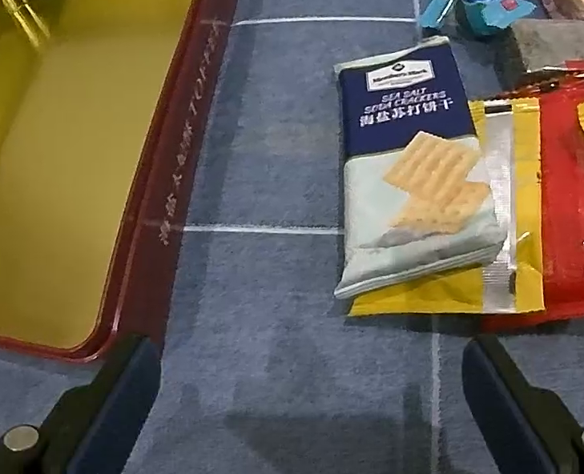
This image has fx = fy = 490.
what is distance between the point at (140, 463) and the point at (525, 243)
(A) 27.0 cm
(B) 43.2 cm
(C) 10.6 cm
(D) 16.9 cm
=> (D) 16.9 cm
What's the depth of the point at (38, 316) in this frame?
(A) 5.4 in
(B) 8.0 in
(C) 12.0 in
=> (B) 8.0 in
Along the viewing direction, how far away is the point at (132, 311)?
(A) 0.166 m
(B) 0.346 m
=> (A) 0.166 m
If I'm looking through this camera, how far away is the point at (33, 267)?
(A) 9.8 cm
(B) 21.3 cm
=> (B) 21.3 cm
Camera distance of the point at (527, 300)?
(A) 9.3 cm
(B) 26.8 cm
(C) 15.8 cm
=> (C) 15.8 cm
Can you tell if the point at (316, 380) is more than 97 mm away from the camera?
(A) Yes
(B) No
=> (A) Yes
